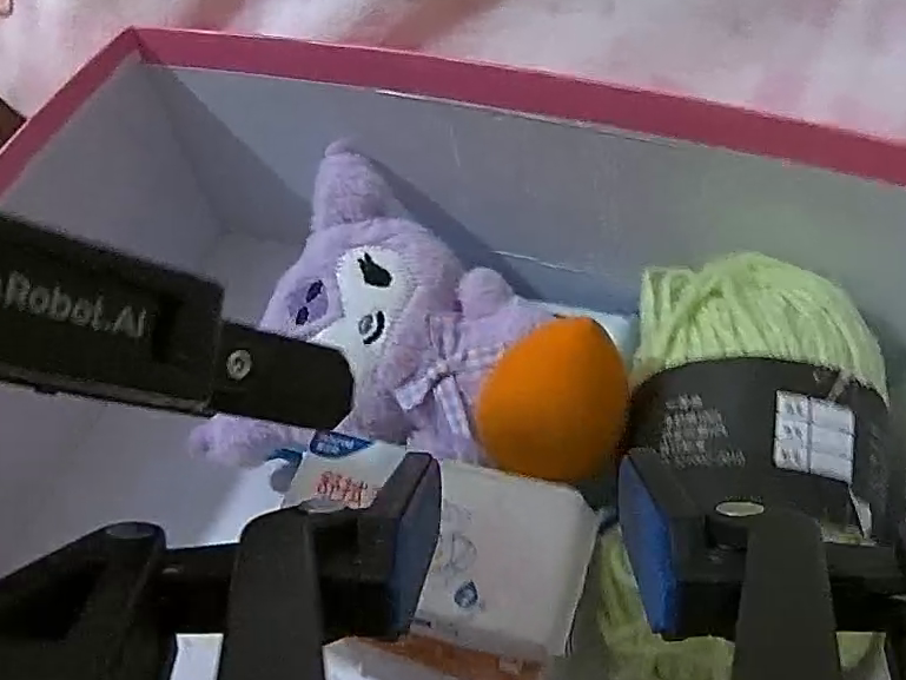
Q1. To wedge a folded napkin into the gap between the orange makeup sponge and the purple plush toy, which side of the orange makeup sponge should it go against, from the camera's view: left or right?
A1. Left.

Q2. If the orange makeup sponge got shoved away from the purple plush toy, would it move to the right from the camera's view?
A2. Yes.

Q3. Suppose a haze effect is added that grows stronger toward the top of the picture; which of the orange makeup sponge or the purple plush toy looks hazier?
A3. The purple plush toy.

